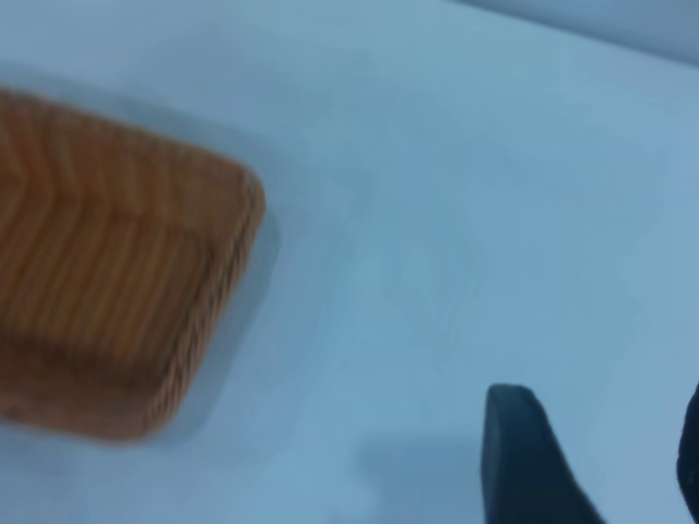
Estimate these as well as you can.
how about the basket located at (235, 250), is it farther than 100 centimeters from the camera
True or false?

false

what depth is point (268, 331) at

50.2 centimeters

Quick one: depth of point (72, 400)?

41.8 centimeters

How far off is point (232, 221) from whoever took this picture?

45.3 centimeters

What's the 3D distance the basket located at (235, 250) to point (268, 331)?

8.9 centimeters

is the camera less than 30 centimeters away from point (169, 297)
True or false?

false

